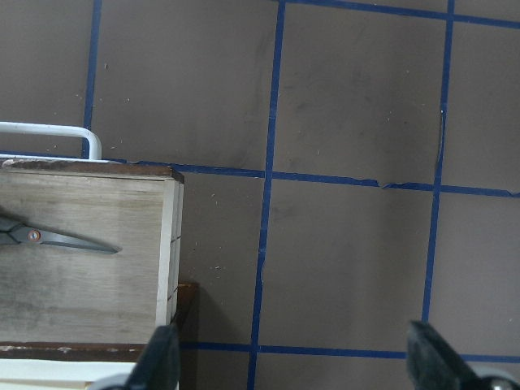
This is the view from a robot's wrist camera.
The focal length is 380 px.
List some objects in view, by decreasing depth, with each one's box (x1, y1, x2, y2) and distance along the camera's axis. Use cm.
wooden drawer: [0, 160, 184, 344], 37.4 cm
black scissors: [0, 215, 119, 254], 36.6 cm

